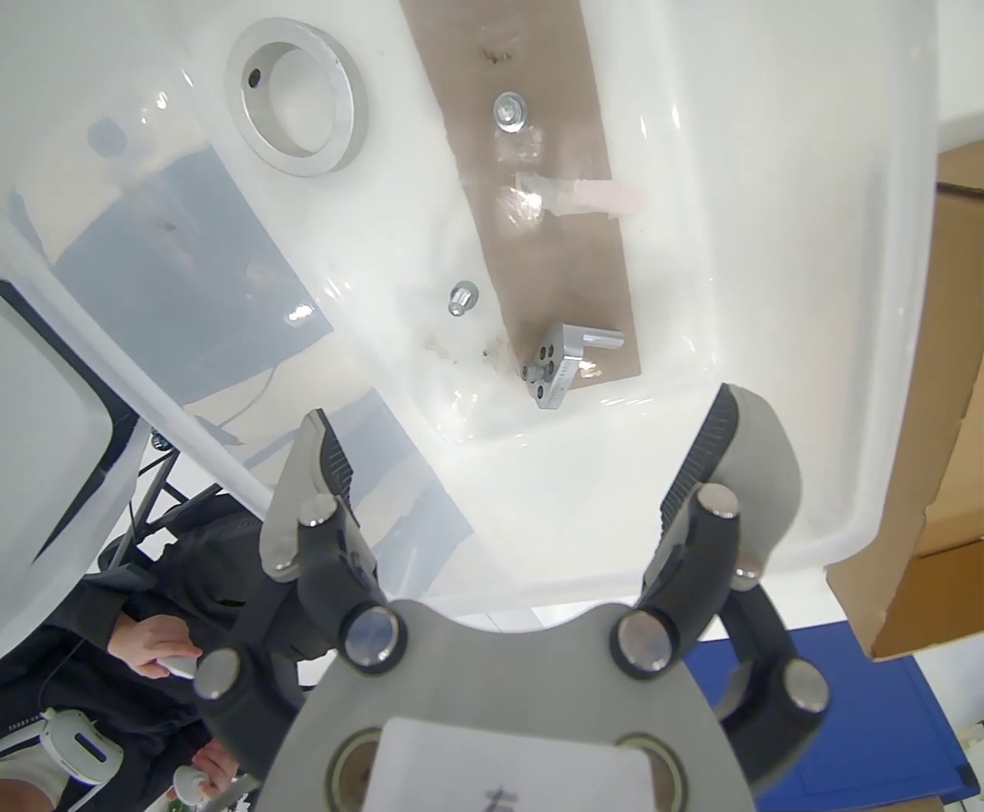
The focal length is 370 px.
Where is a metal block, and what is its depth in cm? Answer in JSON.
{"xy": [564, 361], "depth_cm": 17.0}
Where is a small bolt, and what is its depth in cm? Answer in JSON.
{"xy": [463, 298], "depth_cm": 16.9}
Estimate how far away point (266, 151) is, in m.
0.135
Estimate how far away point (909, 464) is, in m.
0.169
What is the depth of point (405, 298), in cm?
18.1
